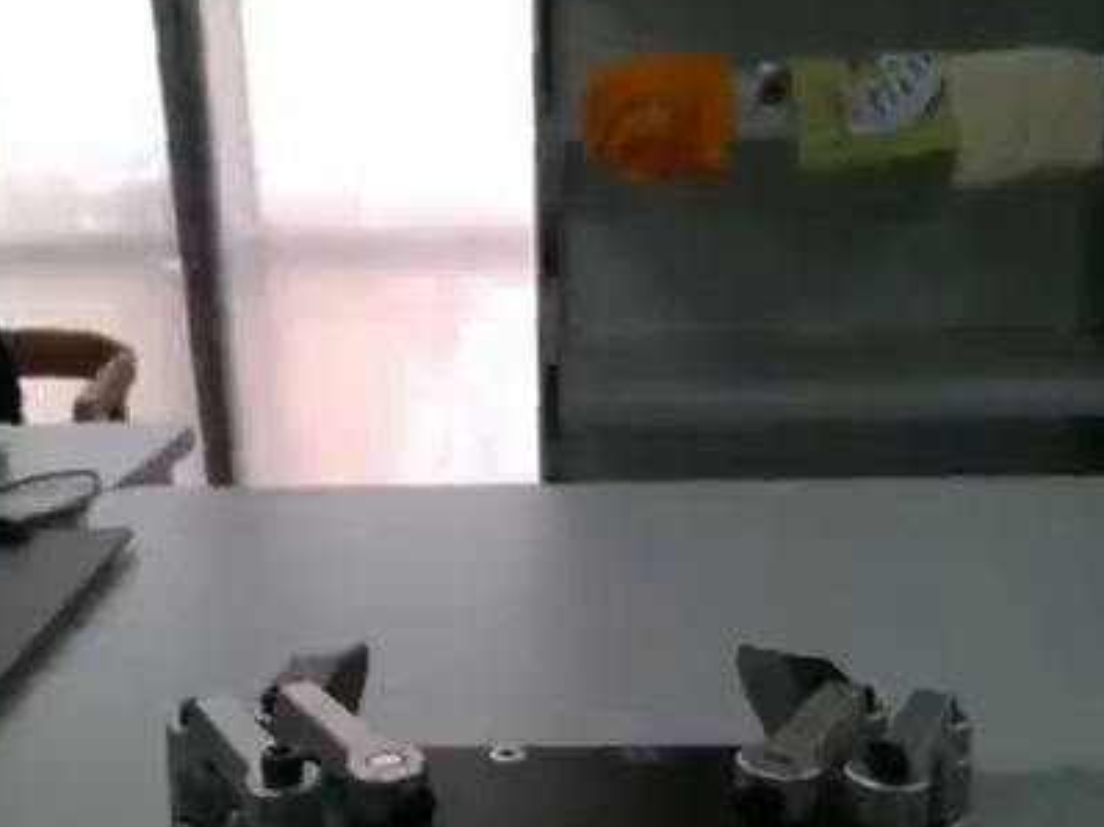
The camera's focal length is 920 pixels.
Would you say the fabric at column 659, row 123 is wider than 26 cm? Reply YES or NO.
NO

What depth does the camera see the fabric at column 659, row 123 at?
1111 mm

